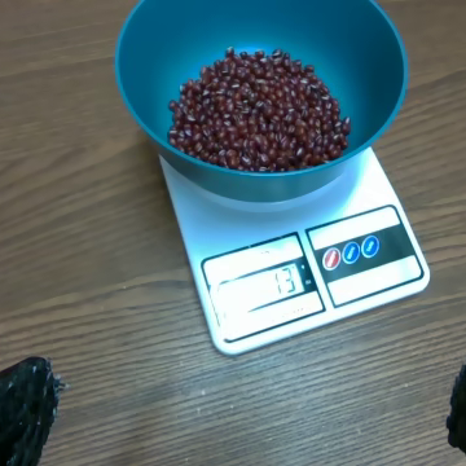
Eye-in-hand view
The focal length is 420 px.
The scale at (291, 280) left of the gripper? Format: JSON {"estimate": false}
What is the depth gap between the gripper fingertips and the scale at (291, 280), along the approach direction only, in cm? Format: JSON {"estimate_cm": 16.2}
